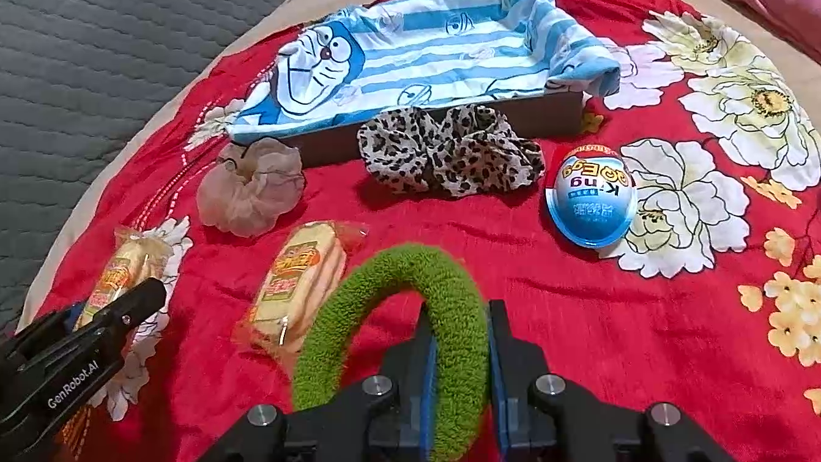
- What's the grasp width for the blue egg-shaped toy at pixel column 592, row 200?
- 4.8 cm
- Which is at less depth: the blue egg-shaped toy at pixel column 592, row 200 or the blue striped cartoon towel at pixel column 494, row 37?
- the blue egg-shaped toy
